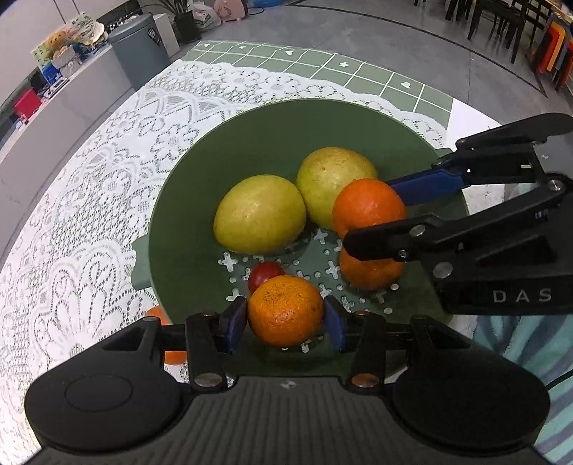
Prompt: Guess how far the spot at <494, 238> is from the lens. (in cm) Round it. Tell me briefly.
Response: Roughly 7 cm.

Prompt: Estimate the distance from the camera to the spot at <77, 261>. (in cm) Round it. Tell me briefly.
Response: It's about 24 cm away.

Prompt: What's the depth of the spot at <515, 263> in this frame, in cm? Round it. Tell me briefly.
Response: About 6 cm from the camera.

Prompt: What's the distance to the spot at <367, 297> from the camera position, in cm? Round it. Tell me briefly.
Response: Somewhere near 20 cm.

Prompt: Depth reading at the spot at <491, 243>, in cm? Round it. Tell me briefly.
Response: The camera is 7 cm from the spot at <491, 243>.

Prompt: Compute the depth of the spot at <296, 117> in camera coordinates. (in cm) Round it. Tell me briefly.
Response: About 20 cm from the camera.

Prompt: What's the depth to the spot at <347, 64>, in cm? Round it. Tell me briefly.
Response: I'd estimate 34 cm.

